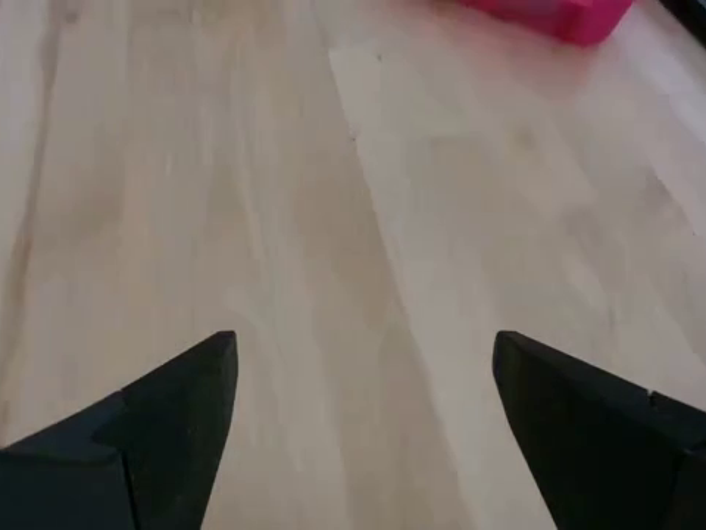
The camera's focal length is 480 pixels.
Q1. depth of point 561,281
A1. 26.4 centimeters

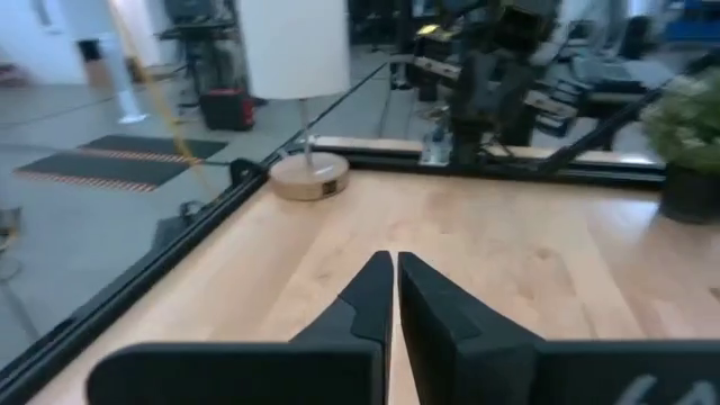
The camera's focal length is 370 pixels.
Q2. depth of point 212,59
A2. 375.9 centimeters

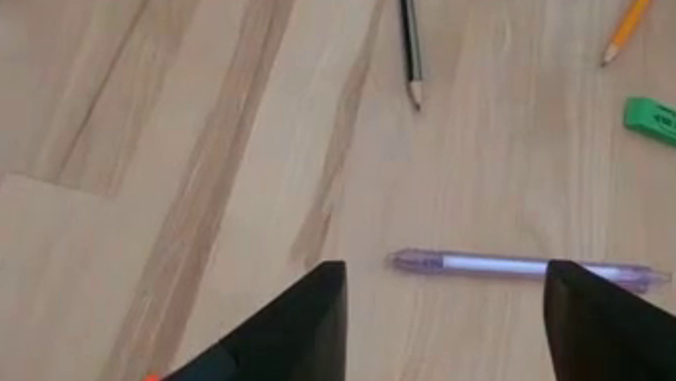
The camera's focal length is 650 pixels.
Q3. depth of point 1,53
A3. 30.9 centimeters

